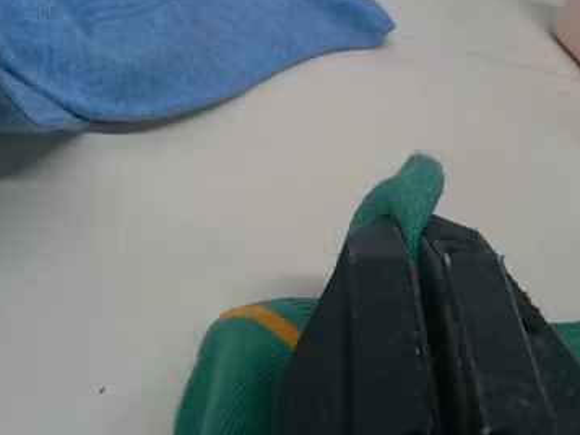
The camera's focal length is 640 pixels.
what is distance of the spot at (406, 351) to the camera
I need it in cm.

Roughly 6.3 centimeters.

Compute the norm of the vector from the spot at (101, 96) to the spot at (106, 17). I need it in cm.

I get 4.3 centimeters.

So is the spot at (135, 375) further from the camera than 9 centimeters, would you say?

Yes.

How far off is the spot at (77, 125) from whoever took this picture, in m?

About 0.174 meters.

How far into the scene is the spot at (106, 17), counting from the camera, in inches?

8.3 inches or so.

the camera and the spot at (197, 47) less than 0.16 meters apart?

No.

